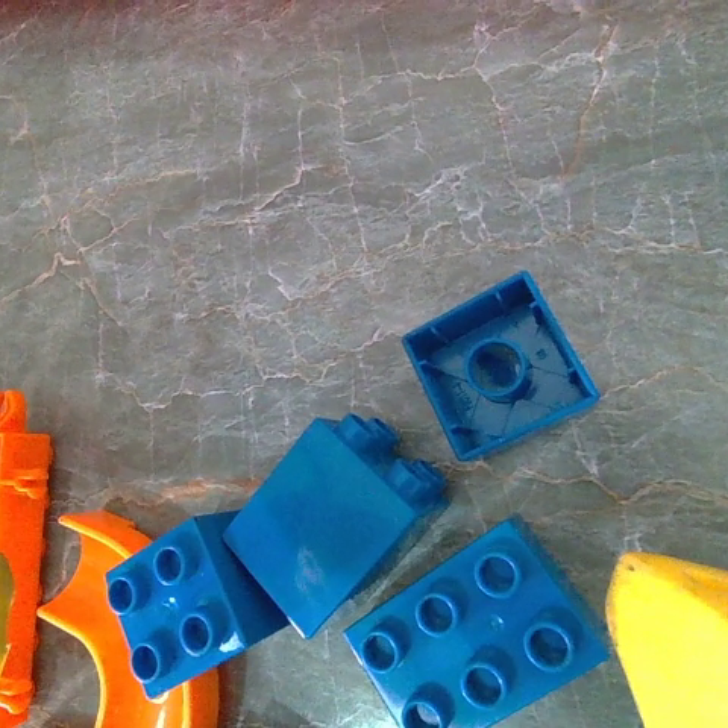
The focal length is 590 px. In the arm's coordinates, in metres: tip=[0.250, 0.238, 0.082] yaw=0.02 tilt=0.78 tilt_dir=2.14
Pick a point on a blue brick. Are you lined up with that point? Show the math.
Blue brick: at (490, 633)
Spot straight below the gripper: (389, 554)
Error right in the picture ≈ 0.018 m
Error up in the picture ≈ -0.016 m
Picture right, in the arm's axes = (cos(yaw), sin(yaw)) = (cos(0.02), sin(0.02)) = (1.000, 0.020)
Picture up, in the arm's axes = (-sin(yaw), cos(yaw)) = (-0.020, 1.000)
Move = error right × picture right + error up × picture up = 0.018 × (1.000, 0.020) + (-0.016) × (-0.020, 1.000) = (0.018, -0.016) m
New position = tip + move = (0.250, 0.238) + (0.018, -0.016) = (0.268, 0.222) m
Distance to move = √(0.018² + (-0.016)²) = 0.024 m
Lined up (within 0.02 m)? 0.024 ≥ 0.02, so no
